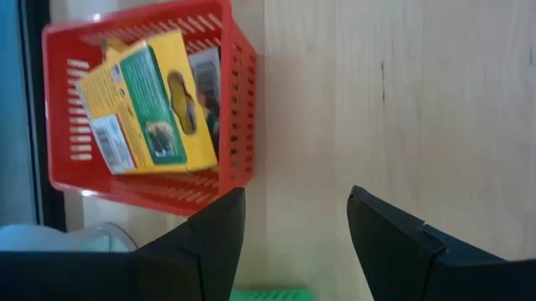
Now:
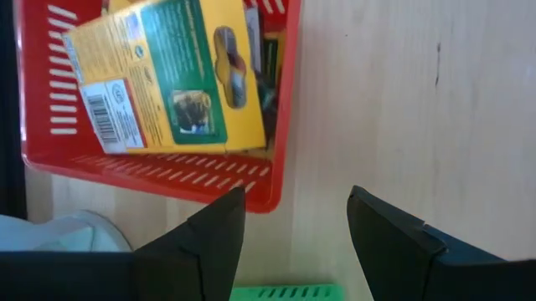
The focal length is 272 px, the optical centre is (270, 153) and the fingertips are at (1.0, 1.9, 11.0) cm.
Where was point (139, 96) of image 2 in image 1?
[127, 127]
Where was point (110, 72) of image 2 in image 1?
[106, 109]
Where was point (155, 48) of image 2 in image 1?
[131, 90]
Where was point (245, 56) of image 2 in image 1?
[192, 92]
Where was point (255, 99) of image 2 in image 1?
[204, 125]
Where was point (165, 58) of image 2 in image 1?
[138, 97]
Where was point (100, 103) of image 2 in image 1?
[103, 133]
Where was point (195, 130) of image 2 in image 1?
[165, 154]
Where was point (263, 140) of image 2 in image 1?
[215, 158]
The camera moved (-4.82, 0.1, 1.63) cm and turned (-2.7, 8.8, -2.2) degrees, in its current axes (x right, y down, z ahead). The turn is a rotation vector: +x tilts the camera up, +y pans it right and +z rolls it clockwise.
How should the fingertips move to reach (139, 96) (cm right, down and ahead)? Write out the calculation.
In image 1: (127, 127)
Lens distortion: small
Corrected for the turn = (127, 127) rotated by (2.7, -8.8, 2.2) degrees = (69, 104)
Shift in x = 69 - 139 = -70 px
Pixels from centre = 69 - 270 = -201 px
Depth = (focal length * move right - pixels from centre * move ahead) / shift = (272 * (-4.82) - (-201) * 1.63) / (-70) = (-1311.04 - (-327.63)) / (-70) = -983.41 / (-70) = 14.0 cm
Right of the camera = (x - centre x) * depth / focal length = (139 - 270) * 14.0 / 272 = -6.7 cm
Down from the camera = (y - centre y) * depth / focal length = (96 - 153) * 14.0 / 272 = -2.9 cm
Offset = (right, down, depth) - fingertips = (-6.7, -2.9, 14.0) - (1.0, 1.9, 11.0) = (-7.7, -4.8, 3.0) cm
Between the fingers? no
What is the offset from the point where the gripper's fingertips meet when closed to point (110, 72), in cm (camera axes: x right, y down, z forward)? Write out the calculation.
In image 1: (106, 109)
Lens distortion: small
Corrected for the turn = (106, 109) rotated by (2.7, -8.8, 2.2) degrees = (43, 82)
Shift in x = 43 - 110 = -67 px
Pixels from centre = 43 - 270 = -227 px
Depth = (focal length * move right - pixels from centre * move ahead) / shift = (272 * (-4.82) - (-227) * 1.63) / (-67) = (-1311.04 - (-370.01)) / (-67) = -941.03 / (-67) = 14.0 cm
Right of the camera = (x - centre x) * depth / focal length = (110 - 270) * 14.0 / 272 = -8.2 cm
Down from the camera = (y - centre y) * depth / focal length = (72 - 153) * 14.0 / 272 = -4.2 cm
Offset = (right, down, depth) - fingertips = (-8.2, -4.2, 14.0) - (1.0, 1.9, 11.0) = (-9.2, -6.1, 3.0) cm
Between the fingers? no
